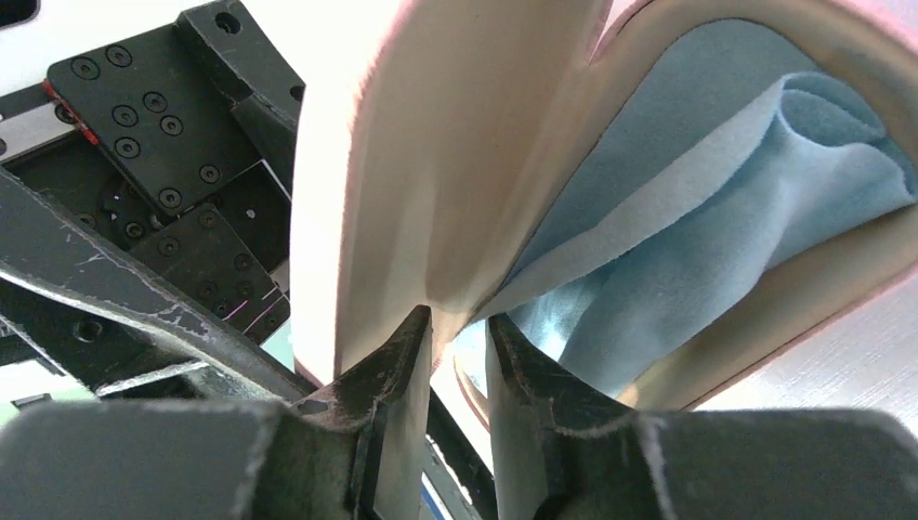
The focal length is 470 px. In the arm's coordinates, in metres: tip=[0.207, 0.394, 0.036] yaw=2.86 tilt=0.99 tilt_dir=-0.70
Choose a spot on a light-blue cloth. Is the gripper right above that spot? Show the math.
Light-blue cloth: pixel (744, 163)
Going straight down, the gripper lands at: (457, 313)
Gap right in the image ≈ 0.059 m
Gap up in the image ≈ 0.062 m
Image right, in the arm's axes = (cos(yaw), sin(yaw)) = (cos(2.86), sin(2.86)) = (-0.961, 0.278)
Image up, in the arm's axes = (-sin(yaw), cos(yaw)) = (-0.278, -0.961)
Move = gap right * image right + gap up * image up = 0.059 * (-0.961, 0.278) + 0.062 * (-0.278, -0.961) = (-0.074, -0.043) m
Goal = tip + move = (0.207, 0.394) + (-0.074, -0.043) = (0.133, 0.351) m
Length of the move = sqrt((-0.074)^2 + (-0.043)^2) = 0.086 m
Lined up (within 0.02 m)? 0.086 >= 0.02, so no
